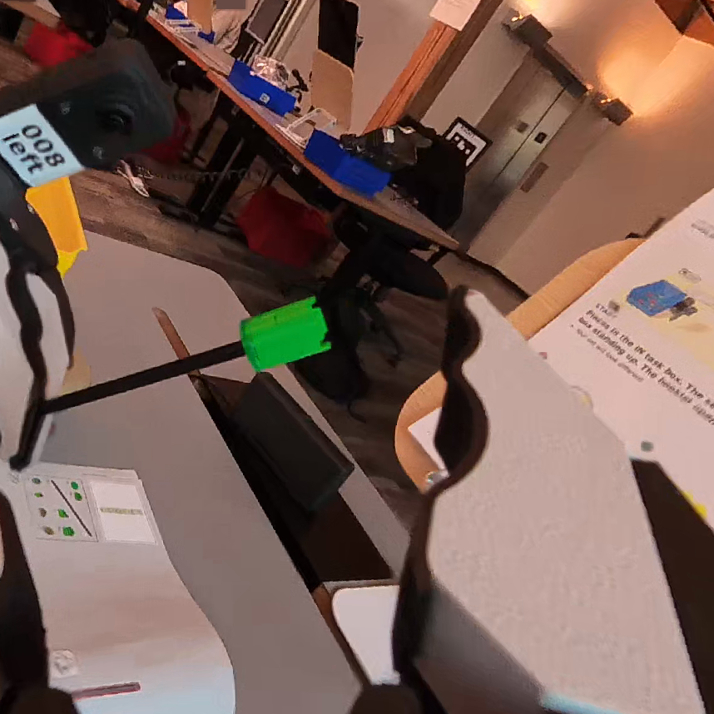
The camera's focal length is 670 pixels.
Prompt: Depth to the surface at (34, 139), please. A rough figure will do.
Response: Roughly 11 inches from the viewpoint.

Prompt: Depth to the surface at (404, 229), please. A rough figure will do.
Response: Roughly 104 inches from the viewpoint.

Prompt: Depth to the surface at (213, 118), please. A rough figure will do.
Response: Roughly 173 inches from the viewpoint.

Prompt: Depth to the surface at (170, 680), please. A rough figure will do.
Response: Roughly 14 inches from the viewpoint.

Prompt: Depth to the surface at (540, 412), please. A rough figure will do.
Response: Roughly 4 inches from the viewpoint.

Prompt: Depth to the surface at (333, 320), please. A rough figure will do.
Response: Roughly 105 inches from the viewpoint.

